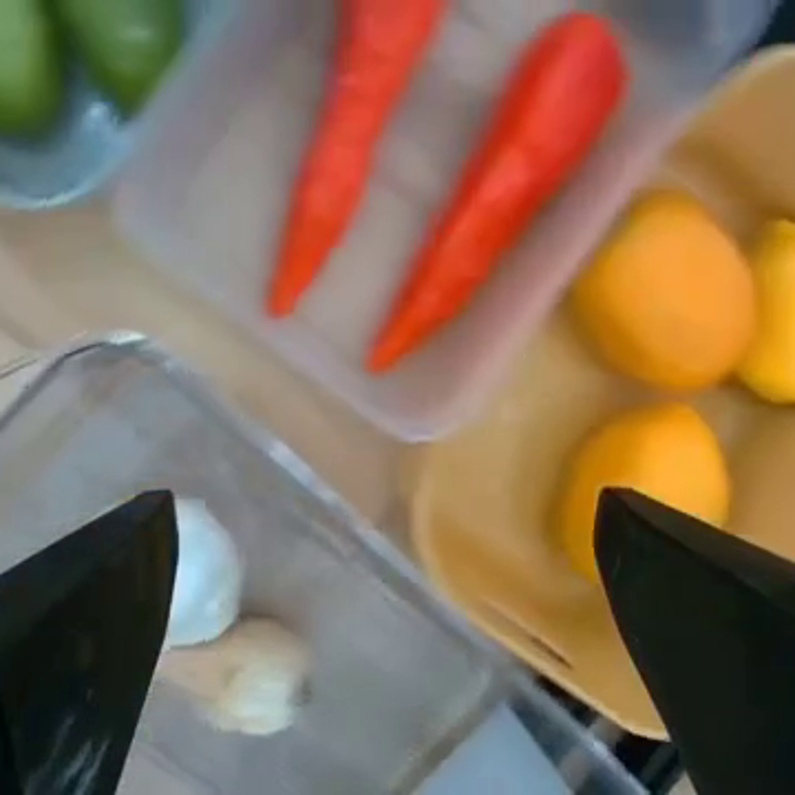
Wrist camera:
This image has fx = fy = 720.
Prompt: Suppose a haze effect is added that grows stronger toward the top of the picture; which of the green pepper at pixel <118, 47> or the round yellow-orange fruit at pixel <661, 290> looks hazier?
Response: the green pepper

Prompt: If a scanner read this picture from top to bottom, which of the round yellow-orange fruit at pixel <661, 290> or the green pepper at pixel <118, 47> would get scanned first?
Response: the green pepper

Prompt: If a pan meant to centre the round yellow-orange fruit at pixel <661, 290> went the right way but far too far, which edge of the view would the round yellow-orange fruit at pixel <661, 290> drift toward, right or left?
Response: left

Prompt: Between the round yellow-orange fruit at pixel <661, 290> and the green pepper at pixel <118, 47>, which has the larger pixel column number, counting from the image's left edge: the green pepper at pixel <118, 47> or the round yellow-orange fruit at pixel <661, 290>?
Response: the round yellow-orange fruit

